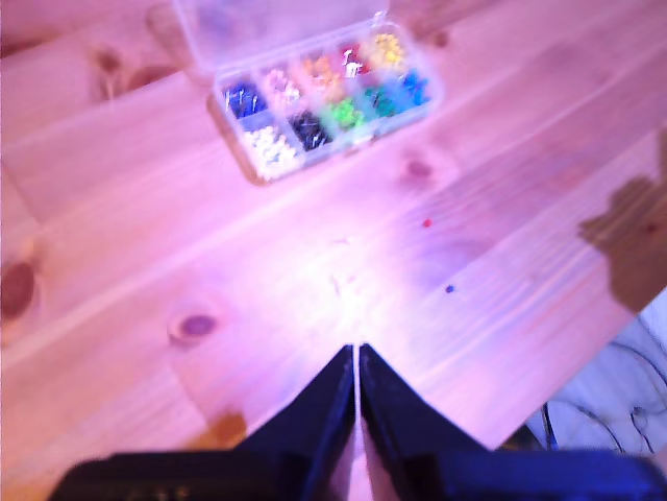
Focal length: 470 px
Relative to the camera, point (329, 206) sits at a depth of 26.9 centimeters.
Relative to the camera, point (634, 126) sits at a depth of 34.0 centimeters.
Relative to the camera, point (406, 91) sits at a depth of 29.0 centimeters.
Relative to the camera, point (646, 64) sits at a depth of 36.3 centimeters.
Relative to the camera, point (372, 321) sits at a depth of 25.6 centimeters.
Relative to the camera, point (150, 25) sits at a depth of 27.7 centimeters.
